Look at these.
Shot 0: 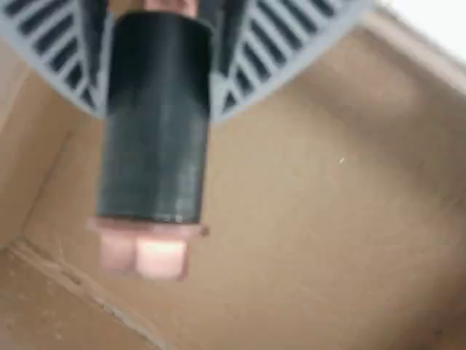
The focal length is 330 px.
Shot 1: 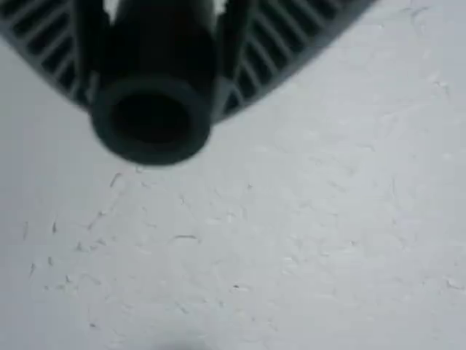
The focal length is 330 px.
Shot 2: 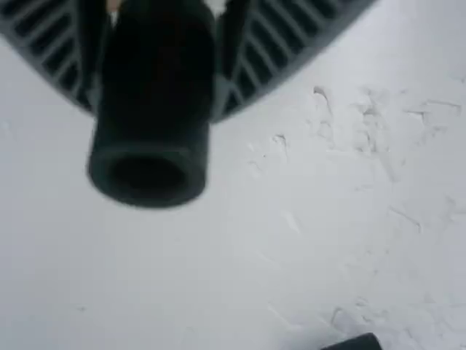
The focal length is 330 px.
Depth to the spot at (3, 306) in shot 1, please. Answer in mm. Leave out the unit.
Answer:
252
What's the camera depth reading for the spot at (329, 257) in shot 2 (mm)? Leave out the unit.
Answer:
238
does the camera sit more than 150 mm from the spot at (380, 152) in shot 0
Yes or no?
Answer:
Yes.
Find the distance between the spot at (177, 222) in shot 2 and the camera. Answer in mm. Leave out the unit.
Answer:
239
